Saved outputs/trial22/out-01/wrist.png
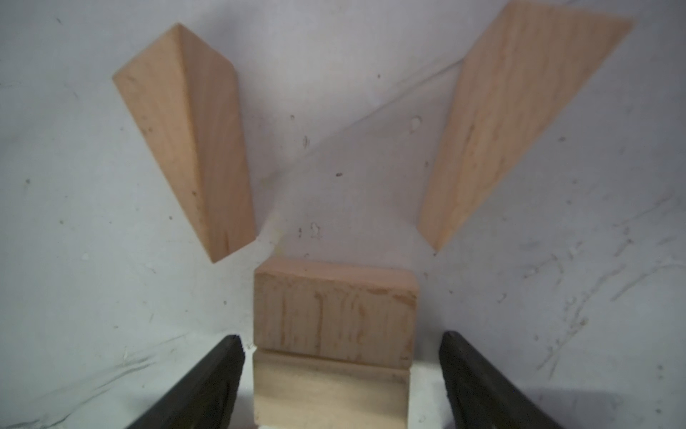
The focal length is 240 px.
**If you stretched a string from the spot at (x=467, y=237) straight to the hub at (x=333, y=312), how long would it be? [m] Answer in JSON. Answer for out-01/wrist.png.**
{"result_m": 0.057}

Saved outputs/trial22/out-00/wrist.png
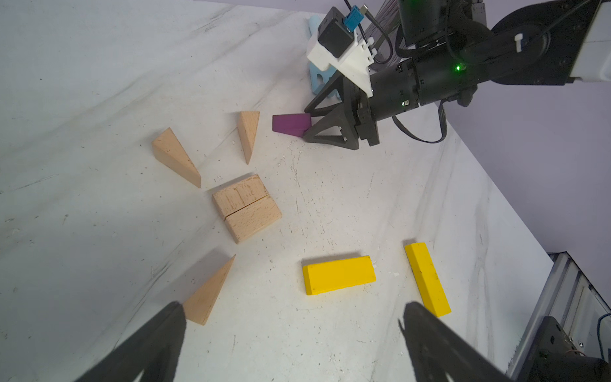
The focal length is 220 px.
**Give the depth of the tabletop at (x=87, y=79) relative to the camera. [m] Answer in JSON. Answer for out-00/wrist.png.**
{"result_m": 0.248}

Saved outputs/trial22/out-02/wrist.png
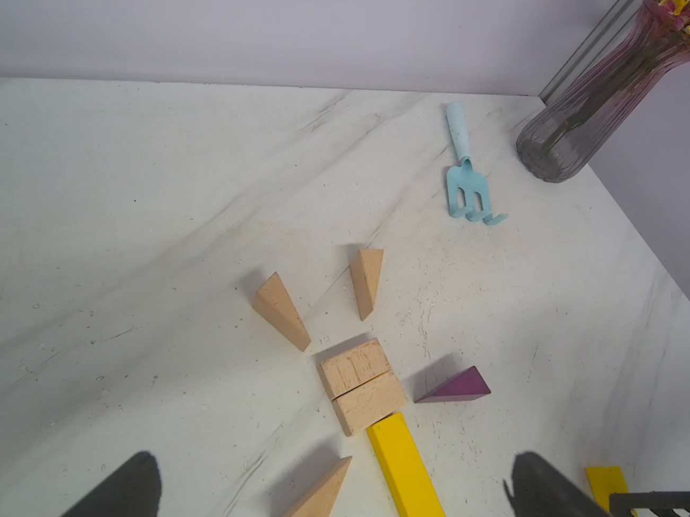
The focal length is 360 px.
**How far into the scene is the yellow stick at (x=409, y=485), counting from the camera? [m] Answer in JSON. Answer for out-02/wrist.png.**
{"result_m": 0.276}

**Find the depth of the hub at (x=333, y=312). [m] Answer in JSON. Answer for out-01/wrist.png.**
{"result_m": 0.087}

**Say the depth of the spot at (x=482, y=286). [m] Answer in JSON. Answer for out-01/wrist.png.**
{"result_m": 0.094}

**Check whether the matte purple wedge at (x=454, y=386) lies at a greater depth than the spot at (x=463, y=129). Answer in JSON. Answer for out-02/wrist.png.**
{"result": false}

